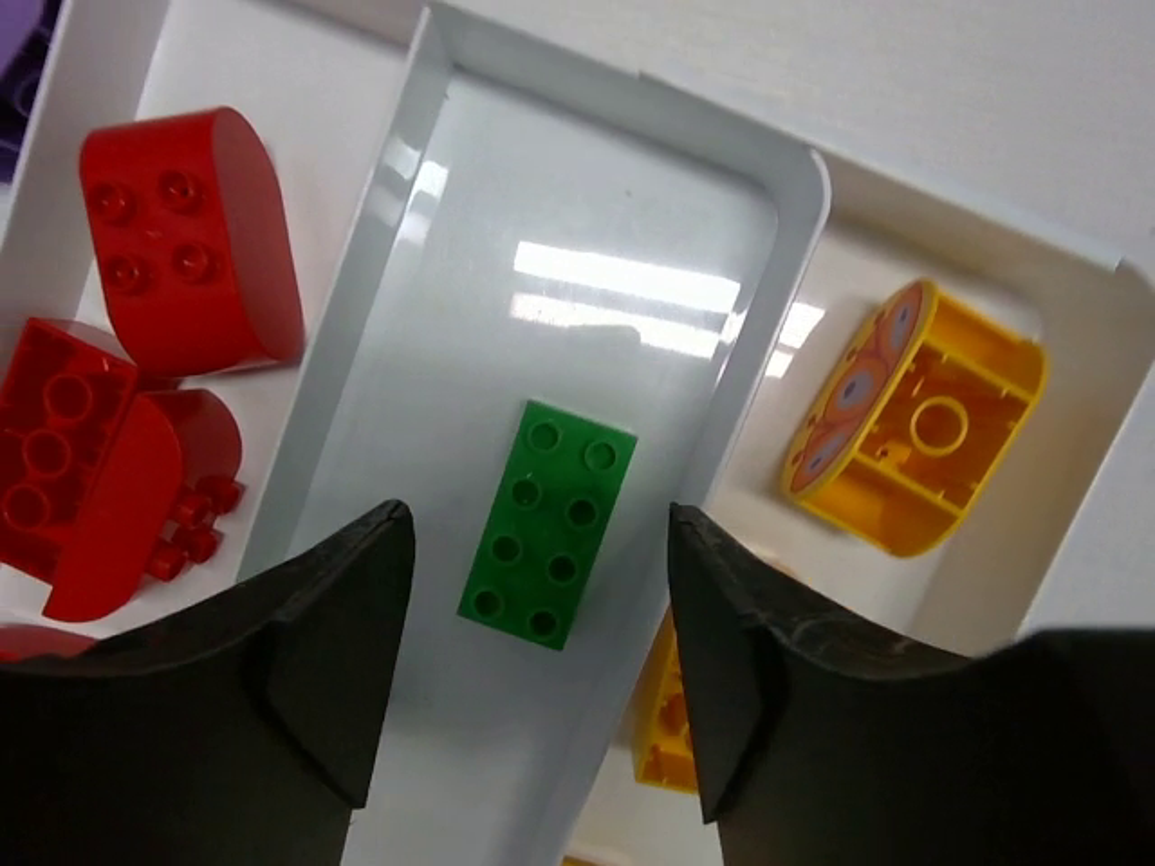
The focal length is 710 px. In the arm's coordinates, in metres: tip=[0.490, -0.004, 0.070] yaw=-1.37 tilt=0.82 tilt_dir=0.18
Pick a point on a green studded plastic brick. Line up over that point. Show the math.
Green studded plastic brick: at (567, 464)
Spot straight below the gripper: (542, 492)
Error right in the image ≈ 0.007 m
Error up in the image ≈ 0.008 m
Image right, in the arm's axes = (cos(yaw), sin(yaw)) = (cos(-1.37), sin(-1.37)) = (0.199, -0.980)
Image up, in the arm's axes = (-sin(yaw), cos(yaw)) = (0.980, 0.199)
Move = error right × image right + error up × image up = 0.007 × (0.199, -0.980) + 0.008 × (0.980, 0.199) = (0.009, -0.005) m
New position = tip + move = (0.490, -0.004) + (0.009, -0.005) = (0.499, -0.009) m
Distance to move = √(0.009² + (-0.005)²) = 0.010 m
Already lined up (within 0.02 m)? 0.010 < 0.02, so yes
